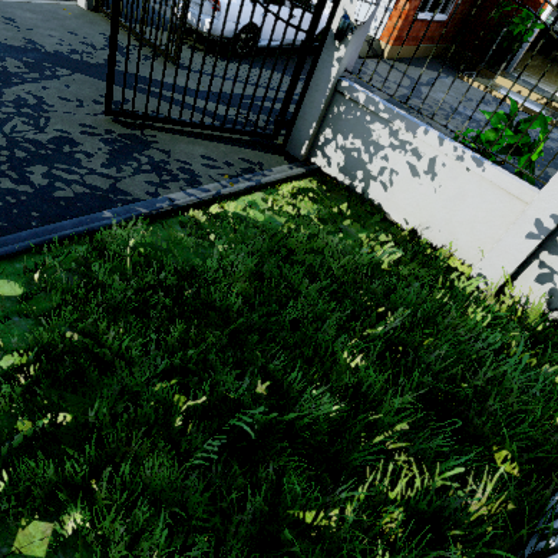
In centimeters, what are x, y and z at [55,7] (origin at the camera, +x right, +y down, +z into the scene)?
(-457, -549, 907)

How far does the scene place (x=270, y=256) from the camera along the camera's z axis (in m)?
5.19

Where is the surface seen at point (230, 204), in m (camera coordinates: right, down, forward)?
(-0.65, -0.93, 5.82)

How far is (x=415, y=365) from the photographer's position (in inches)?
174

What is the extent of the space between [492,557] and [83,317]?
342cm

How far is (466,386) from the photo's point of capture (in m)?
4.26

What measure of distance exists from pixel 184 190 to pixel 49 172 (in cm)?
160

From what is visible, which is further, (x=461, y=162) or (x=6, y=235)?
(x=461, y=162)

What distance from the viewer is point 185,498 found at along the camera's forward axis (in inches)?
116

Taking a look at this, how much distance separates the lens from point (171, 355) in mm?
3789

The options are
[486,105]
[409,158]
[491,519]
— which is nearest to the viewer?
[491,519]

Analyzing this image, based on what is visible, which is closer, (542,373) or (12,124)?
(542,373)

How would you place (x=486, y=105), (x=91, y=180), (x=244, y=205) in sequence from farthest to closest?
(x=486, y=105), (x=244, y=205), (x=91, y=180)

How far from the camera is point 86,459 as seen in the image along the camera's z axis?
2.70m

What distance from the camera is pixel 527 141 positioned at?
5.99m

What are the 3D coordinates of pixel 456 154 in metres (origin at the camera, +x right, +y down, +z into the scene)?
(2.10, -1.49, 6.03)

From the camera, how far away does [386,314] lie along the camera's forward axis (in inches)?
202

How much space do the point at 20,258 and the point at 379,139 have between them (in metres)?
4.84

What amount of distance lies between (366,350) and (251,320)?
1.05m

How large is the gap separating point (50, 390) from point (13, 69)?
18.8ft

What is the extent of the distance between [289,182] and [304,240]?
1.43 m

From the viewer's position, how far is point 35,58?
7070 mm

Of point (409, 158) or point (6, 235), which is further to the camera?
point (409, 158)
